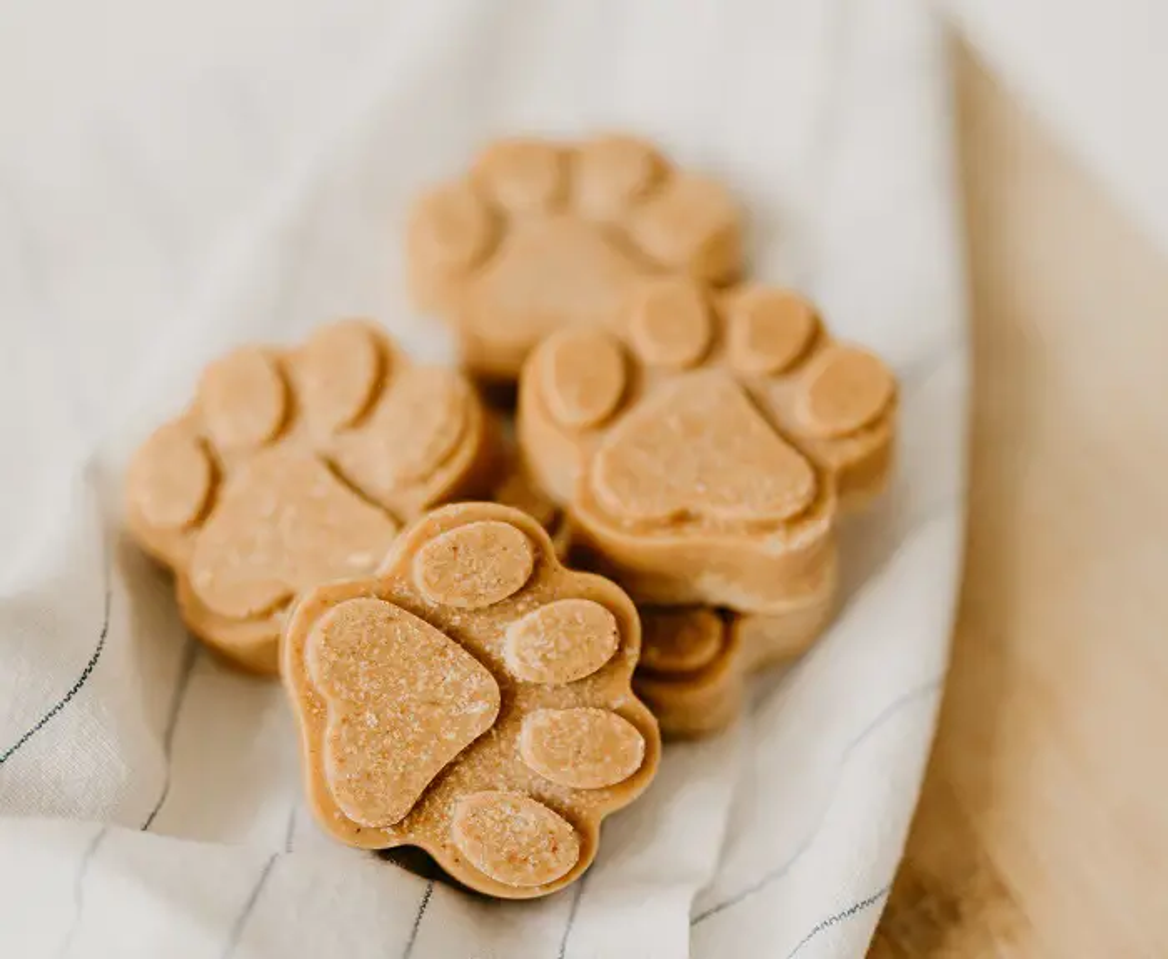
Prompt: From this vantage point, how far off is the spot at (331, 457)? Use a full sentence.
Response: The depth of the spot at (331, 457) is 24.0 cm.

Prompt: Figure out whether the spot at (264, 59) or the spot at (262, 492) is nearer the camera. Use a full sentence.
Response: Weighing the spot at (262, 492) against the spot at (264, 59) for camera distance, the nearer is the spot at (262, 492).

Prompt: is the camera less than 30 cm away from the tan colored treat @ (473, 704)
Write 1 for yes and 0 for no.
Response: 1

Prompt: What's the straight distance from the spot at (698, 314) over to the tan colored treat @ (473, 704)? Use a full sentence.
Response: The Euclidean distance from the spot at (698, 314) to the tan colored treat @ (473, 704) measures 5.4 cm.

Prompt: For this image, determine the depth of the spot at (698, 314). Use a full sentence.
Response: The distance between the camera and the spot at (698, 314) comes out to 24.3 cm.

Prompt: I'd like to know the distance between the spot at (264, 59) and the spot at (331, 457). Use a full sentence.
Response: The straight-line distance between the spot at (264, 59) and the spot at (331, 457) is 8.3 cm.

